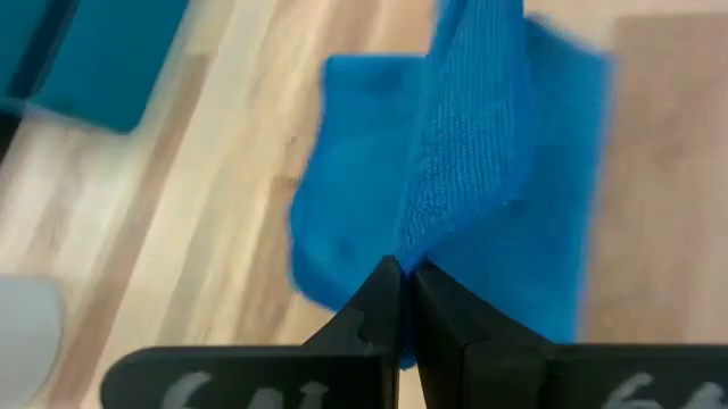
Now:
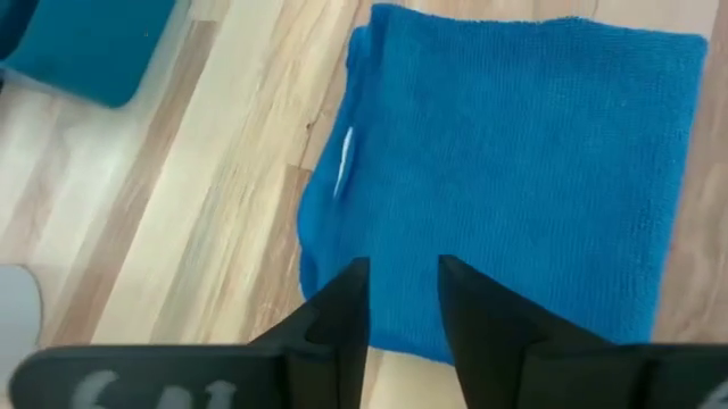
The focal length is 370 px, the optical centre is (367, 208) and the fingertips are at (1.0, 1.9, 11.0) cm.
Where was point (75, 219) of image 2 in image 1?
[90, 236]
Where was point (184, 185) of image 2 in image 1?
[185, 199]
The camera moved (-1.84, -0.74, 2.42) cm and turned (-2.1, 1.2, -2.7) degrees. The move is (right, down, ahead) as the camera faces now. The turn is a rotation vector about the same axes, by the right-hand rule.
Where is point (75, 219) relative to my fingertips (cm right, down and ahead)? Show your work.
In image 1: (90, 236)
Lens distortion: small, but the point shifts too little to triangulate reliably
Estimated depth: about 25.5 cm
Right of the camera: about -20.4 cm
Down from the camera: about 0.8 cm
From the fingertips = (right, down, depth) - fingertips = (-20.4, 0.8, 25.5) - (1.0, 1.9, 11.0) = (-21.4, -1.1, 14.5) cm
If I closed now, would that point be between the fingertips? no
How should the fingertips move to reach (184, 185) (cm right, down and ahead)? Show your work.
In image 1: (185, 199)
Lens distortion: small
Corrected for the turn = (185, 199) rotated by (2.1, -1.2, 2.7) degrees = (176, 176)
Parallax in y = 176 - 185 = -9 px, too small to triangulate
Estimated depth: about 22.8 cm
Right of the camera = (x - centre x) * depth / focal length = (184 - 367) * 22.8 / 370 = -11.3 cm
Down from the camera = (y - centre y) * depth / focal length = (185 - 208) * 22.8 / 370 = -1.4 cm
From the fingertips = (right, down, depth) - fingertips = (-11.3, -1.4, 22.8) - (1.0, 1.9, 11.0) = (-12.3, -3.3, 11.8) cm
If I closed now, would that point be between the fingertips? no
